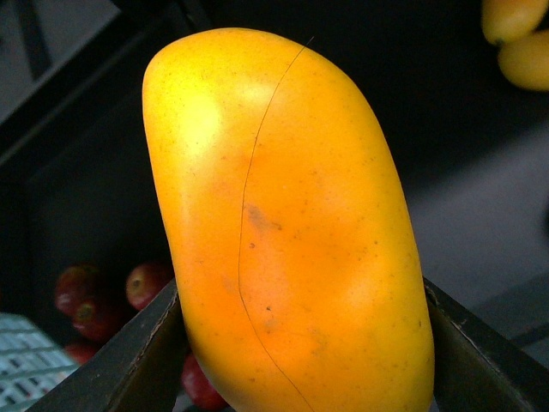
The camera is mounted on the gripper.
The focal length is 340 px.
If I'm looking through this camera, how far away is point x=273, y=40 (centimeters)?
7.6 cm
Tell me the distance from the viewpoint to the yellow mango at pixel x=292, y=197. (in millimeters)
69 mm
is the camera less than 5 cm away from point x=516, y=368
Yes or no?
No
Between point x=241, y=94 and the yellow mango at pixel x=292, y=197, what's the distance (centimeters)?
2.3 cm
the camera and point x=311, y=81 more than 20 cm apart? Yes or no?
No
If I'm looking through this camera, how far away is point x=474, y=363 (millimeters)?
70 mm
